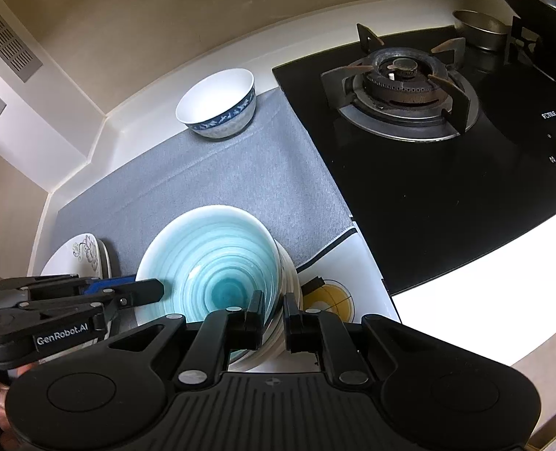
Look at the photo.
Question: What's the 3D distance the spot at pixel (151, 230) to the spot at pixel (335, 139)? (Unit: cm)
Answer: About 26.0 centimeters apart.

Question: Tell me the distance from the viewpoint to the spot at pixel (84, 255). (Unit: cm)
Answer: 32.1 centimeters from the camera.

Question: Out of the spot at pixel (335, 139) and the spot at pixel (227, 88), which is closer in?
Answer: It's the spot at pixel (335, 139).

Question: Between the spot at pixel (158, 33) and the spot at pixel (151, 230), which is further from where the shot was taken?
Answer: The more distant is the spot at pixel (158, 33).

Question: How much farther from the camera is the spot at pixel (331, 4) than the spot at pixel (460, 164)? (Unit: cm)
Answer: 17.6 centimeters farther.

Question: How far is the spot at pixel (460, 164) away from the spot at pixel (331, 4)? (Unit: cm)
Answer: About 43.7 centimeters, straight-line.

